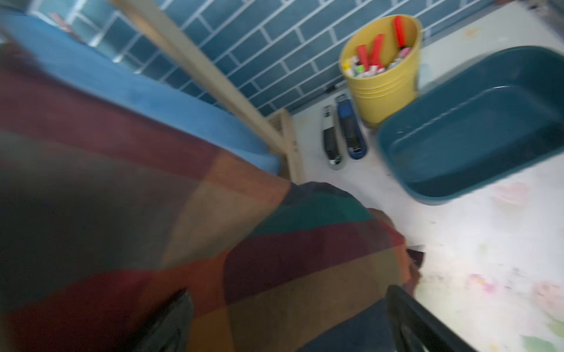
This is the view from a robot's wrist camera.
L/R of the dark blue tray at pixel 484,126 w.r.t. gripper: right
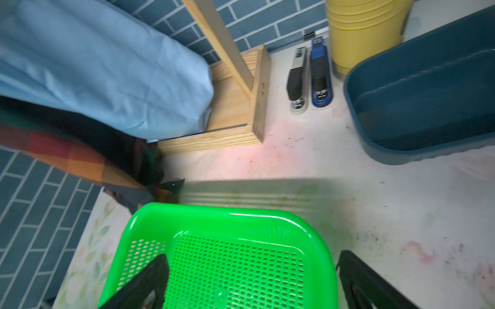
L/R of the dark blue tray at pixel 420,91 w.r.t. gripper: right
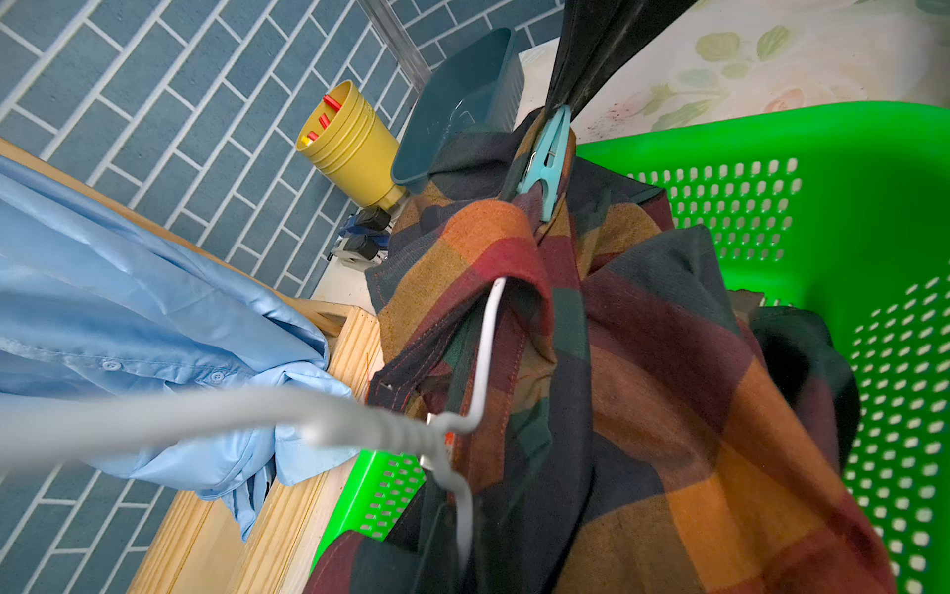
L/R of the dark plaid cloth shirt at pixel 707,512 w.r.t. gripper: right
